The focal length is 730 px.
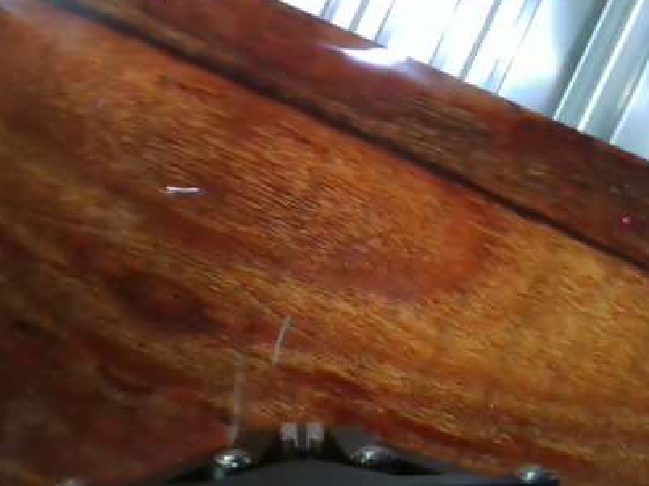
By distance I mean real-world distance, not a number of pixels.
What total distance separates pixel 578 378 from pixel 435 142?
0.182m

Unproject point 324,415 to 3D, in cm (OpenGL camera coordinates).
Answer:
(0.0, -11.5, -48.6)

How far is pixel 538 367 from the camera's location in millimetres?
483

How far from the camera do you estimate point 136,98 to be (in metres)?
0.486

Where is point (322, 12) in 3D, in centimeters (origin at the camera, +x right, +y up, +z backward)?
(-0.1, 15.4, -48.3)

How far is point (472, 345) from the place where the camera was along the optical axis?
484 mm

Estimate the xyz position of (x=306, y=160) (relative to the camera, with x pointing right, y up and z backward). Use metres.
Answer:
(-0.012, 0.055, -0.484)

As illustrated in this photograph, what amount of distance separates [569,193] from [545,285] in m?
0.062

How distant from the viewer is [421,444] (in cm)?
48.6

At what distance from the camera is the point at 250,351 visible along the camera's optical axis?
1.598ft

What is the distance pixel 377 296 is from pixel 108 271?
0.181 meters

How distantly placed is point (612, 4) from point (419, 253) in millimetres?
206

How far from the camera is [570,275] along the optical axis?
48.2 cm

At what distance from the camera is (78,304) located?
1.605 ft

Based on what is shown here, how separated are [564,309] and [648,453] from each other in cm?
10.8

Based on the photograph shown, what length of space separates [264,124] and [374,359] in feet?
0.568

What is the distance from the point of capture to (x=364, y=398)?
0.486 meters

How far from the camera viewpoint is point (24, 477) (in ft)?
1.615
